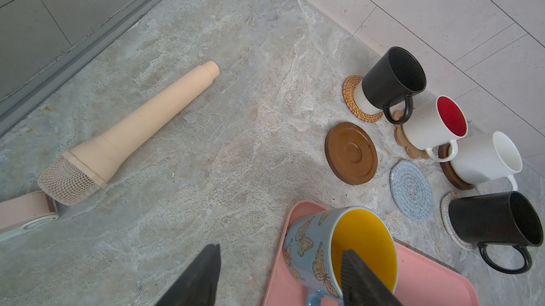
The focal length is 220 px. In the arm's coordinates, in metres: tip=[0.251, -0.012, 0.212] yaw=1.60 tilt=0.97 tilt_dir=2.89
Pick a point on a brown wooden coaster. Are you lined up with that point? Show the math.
Brown wooden coaster: at (349, 146)
Spot straight below the gripper: (214, 248)
Offset right in the image: about 0.224 m
Offset up in the image: about 0.154 m
Image right, in the arm's axes = (cos(yaw), sin(yaw)) = (cos(1.60), sin(1.60)) = (-0.029, 1.000)
Image up, in the arm's axes = (-sin(yaw), cos(yaw)) = (-1.000, -0.029)
Move = offset right * image right + offset up * image up = 0.224 * (-0.029, 1.000) + 0.154 * (-1.000, -0.029) = (-0.160, 0.220) m
Target = tip + move = (0.251, -0.012) + (-0.160, 0.220) = (0.091, 0.208) m
Distance to move = sqrt((-0.160)^2 + 0.220^2) = 0.272 m
Lined up (within 0.02 m)? 0.272 >= 0.02, so no
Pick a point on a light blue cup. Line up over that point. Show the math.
Light blue cup: at (321, 235)
Spot straight below the gripper: (214, 248)
Offset right in the image: about 0.091 m
Offset up in the image: about 0.011 m
Image right, in the arm's axes = (cos(yaw), sin(yaw)) = (cos(1.60), sin(1.60)) = (-0.029, 1.000)
Image up, in the arm's axes = (-sin(yaw), cos(yaw)) = (-1.000, -0.029)
Move = offset right * image right + offset up * image up = 0.091 * (-0.029, 1.000) + 0.011 * (-1.000, -0.029) = (-0.014, 0.091) m
Target = tip + move = (0.251, -0.012) + (-0.014, 0.091) = (0.237, 0.079) m
Distance to move = sqrt((-0.014)^2 + 0.091^2) = 0.092 m
Lined up before moving (within 0.02 m)? 0.092 >= 0.02, so no
